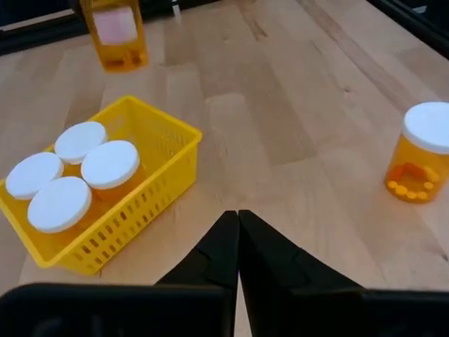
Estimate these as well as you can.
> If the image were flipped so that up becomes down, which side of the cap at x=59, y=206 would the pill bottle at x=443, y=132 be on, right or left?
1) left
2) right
2
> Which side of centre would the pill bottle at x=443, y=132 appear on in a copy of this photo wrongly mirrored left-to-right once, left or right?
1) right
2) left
2
